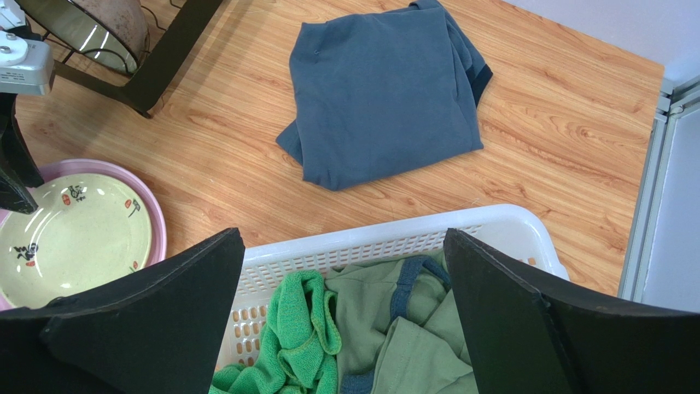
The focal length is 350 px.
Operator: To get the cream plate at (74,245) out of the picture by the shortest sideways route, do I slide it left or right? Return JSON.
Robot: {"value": "left"}
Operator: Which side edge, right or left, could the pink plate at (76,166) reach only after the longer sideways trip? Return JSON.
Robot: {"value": "right"}
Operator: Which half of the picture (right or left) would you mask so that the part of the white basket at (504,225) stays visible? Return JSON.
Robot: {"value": "left"}
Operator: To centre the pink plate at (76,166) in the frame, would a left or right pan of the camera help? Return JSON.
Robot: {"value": "left"}
